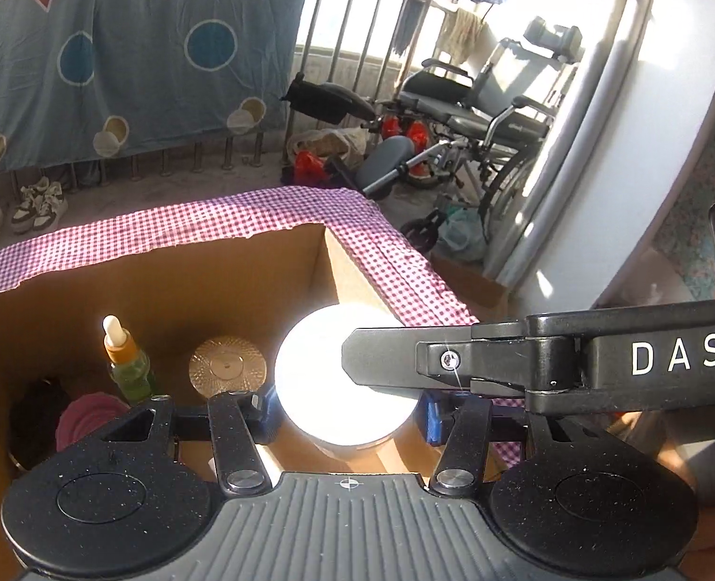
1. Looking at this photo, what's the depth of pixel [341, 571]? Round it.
0.04m
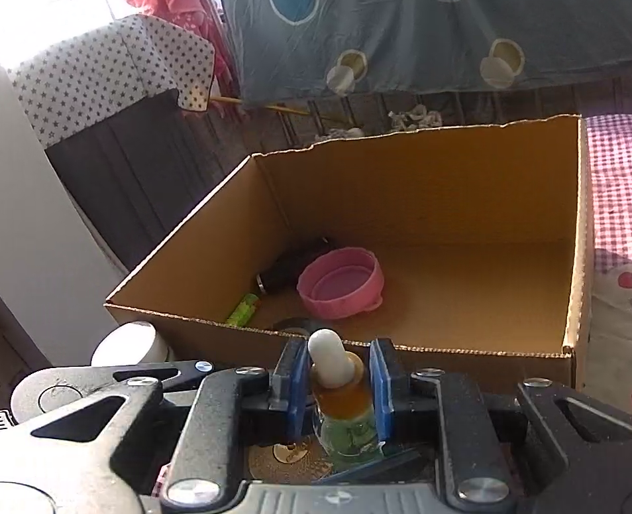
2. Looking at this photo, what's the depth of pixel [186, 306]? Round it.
0.39m
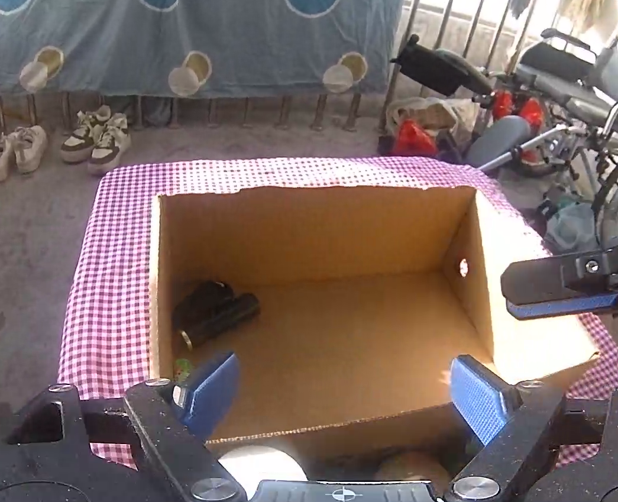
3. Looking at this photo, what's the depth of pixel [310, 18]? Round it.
1.37m
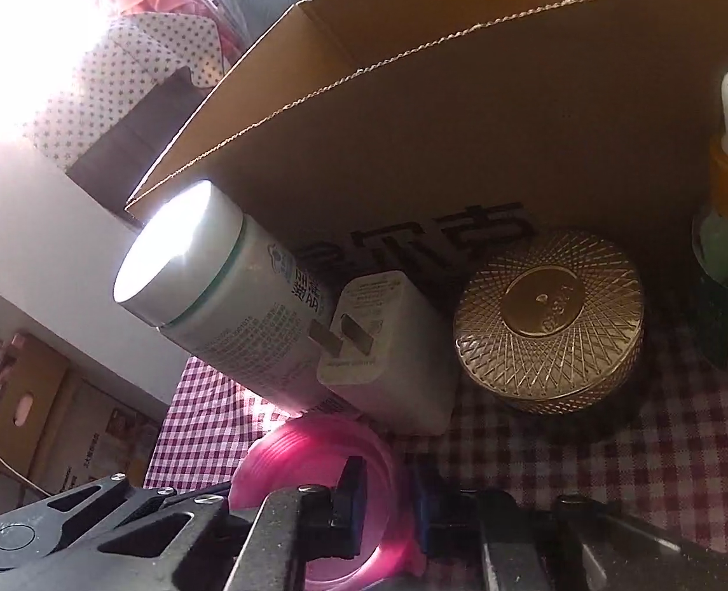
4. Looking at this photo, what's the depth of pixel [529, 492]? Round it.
0.14m
